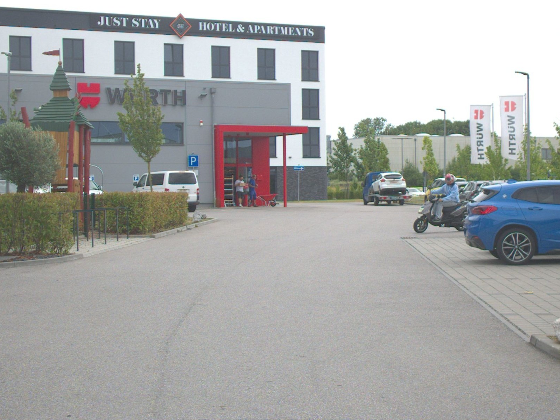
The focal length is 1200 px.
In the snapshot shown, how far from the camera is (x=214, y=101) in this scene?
6344 centimetres

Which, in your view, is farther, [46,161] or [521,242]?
[46,161]

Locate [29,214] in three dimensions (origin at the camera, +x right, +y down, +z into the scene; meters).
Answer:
(-4.73, 0.08, 22.59)

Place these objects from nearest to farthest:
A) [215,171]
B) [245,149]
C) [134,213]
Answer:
[134,213], [215,171], [245,149]

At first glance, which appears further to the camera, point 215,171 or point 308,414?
point 215,171

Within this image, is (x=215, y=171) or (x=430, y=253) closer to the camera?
(x=430, y=253)

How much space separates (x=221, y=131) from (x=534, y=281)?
4587 centimetres

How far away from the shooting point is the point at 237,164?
68.5m

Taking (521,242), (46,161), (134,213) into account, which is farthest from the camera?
(134,213)

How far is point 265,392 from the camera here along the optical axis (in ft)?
29.3

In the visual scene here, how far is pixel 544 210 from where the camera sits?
21.8 metres

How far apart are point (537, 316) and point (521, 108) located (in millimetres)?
60557

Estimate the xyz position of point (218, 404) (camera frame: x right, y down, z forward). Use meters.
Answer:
(-0.44, 1.36, 8.45)

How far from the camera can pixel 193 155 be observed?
2478 inches

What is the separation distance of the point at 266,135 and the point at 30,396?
2396 inches

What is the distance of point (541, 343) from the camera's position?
37.6 ft

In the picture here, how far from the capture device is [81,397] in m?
8.64

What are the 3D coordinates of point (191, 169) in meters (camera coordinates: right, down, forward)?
(-4.19, -1.93, 57.12)

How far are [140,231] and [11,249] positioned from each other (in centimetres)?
880

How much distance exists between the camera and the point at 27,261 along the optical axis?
21674mm

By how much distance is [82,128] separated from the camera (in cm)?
3598

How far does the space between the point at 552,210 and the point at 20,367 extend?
13768 mm

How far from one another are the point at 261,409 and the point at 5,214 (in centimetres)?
1516
